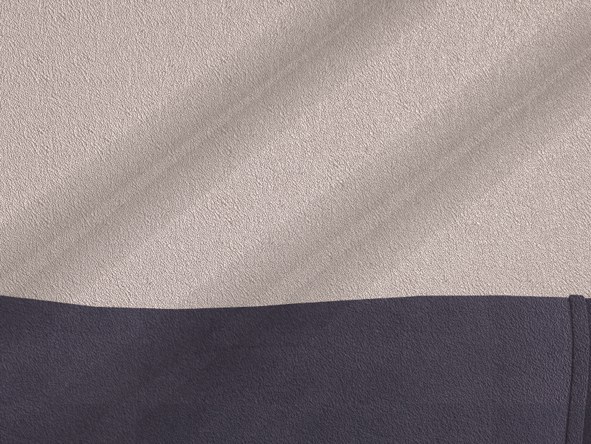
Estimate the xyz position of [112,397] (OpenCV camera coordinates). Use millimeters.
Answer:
(-257, 248, 872)

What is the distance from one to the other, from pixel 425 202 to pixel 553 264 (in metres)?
0.21

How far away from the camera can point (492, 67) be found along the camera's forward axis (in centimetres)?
91

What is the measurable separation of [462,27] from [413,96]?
12cm

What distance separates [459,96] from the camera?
91cm

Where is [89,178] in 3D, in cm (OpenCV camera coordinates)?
(-30, -6, 90)

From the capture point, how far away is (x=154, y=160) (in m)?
0.90

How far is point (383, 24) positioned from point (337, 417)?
22.3 inches

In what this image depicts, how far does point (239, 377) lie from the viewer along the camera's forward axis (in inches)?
34.6

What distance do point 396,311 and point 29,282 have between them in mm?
531

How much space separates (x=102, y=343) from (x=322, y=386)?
0.32 metres

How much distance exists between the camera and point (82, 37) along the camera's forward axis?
0.90 meters

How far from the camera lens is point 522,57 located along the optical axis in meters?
0.91

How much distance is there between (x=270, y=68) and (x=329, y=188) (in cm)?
19

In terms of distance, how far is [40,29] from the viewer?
2.95 feet

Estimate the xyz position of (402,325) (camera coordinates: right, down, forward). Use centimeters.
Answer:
(15, 15, 89)

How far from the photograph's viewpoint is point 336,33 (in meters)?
0.91

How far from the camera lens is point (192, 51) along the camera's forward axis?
0.90m
